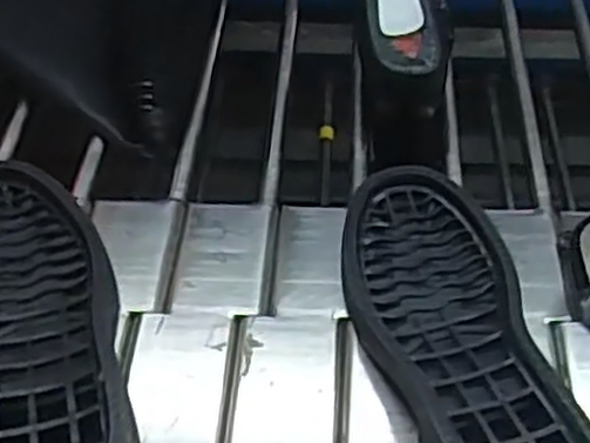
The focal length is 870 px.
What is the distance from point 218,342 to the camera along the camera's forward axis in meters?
0.515

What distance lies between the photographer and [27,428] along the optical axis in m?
0.444

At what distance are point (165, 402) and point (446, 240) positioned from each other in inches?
8.05

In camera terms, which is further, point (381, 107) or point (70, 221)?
point (381, 107)

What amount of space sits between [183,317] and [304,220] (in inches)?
4.37

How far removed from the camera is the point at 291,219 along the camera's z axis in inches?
23.16

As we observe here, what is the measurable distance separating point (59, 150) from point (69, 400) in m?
0.240

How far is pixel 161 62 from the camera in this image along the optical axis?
2.080ft

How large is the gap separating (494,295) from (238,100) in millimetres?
551

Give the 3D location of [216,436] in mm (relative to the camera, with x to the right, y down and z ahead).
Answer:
(-42, 117, 473)

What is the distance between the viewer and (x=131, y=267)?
0.558 meters

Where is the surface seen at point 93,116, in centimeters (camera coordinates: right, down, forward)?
(-14.4, -7.4, 63.9)

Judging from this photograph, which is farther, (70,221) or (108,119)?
(108,119)

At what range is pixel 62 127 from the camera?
66.0 cm

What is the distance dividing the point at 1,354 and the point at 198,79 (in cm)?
28.4

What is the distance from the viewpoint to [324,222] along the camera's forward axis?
58.5cm

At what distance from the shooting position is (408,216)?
572mm

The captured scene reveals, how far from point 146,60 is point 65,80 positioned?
0.080 metres

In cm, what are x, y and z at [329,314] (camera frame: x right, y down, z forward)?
(2.1, 5.7, 52.9)

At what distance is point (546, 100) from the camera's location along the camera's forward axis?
996 mm
